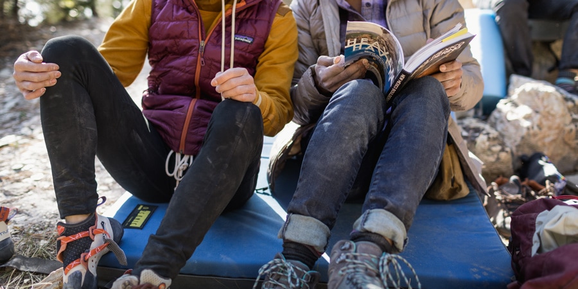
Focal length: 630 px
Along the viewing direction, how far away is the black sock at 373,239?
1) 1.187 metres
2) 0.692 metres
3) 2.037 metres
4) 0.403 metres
1
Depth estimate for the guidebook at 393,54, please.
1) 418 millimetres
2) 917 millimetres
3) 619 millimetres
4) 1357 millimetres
4
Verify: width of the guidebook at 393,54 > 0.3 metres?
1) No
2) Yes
1
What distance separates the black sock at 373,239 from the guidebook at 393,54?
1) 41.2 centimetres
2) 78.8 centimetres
1
